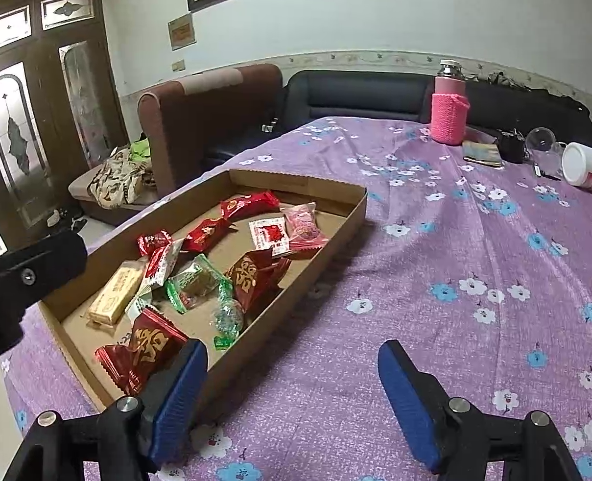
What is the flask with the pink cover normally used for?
It is normally used to keep drinks hot or cold.
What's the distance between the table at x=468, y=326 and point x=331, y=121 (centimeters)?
About 64.0 cm.
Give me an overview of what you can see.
An open cardboard box holding assorted wrapped snacks and sweets sits on a surface covered with a purple floral cloth. A flask with a pink cover, a white mug and a few other items stand towards the far right. Behind them are dark and brown sofas, with patterned glass doors on the left.
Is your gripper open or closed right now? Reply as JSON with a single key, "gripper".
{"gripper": "open"}
